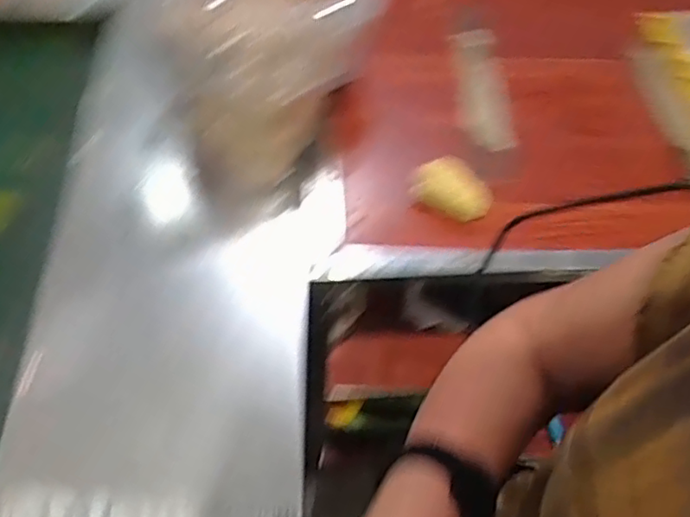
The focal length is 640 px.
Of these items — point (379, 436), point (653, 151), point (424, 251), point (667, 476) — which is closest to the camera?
point (667, 476)

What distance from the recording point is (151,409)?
0.616 metres

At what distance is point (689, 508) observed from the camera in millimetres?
262

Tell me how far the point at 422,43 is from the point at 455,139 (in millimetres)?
167

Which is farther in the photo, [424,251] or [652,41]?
[652,41]

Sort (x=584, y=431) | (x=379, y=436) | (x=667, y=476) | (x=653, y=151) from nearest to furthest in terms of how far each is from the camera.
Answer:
(x=667, y=476) < (x=584, y=431) < (x=653, y=151) < (x=379, y=436)

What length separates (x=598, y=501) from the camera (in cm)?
30.4

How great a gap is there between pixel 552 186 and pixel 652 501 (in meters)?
0.543

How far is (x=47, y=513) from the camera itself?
538 mm

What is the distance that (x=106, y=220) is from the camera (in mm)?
723

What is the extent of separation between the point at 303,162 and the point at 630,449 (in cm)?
62.1

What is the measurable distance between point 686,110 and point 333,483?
90.2 centimetres

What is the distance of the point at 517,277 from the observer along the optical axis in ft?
2.247

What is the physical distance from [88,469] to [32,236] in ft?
1.029

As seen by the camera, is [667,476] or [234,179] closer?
[667,476]

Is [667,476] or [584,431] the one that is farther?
[584,431]

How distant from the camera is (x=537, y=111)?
786 mm

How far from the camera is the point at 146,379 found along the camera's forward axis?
644 millimetres

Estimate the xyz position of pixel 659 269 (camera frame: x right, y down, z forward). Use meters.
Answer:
(0.155, 0.005, 0.315)

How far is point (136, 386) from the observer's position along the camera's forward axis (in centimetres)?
63.4

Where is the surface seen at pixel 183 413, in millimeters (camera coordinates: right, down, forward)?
(-154, 148, 612)

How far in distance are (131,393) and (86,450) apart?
0.071 metres

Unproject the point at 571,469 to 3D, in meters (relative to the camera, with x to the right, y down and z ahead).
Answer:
(0.115, 0.107, 0.325)
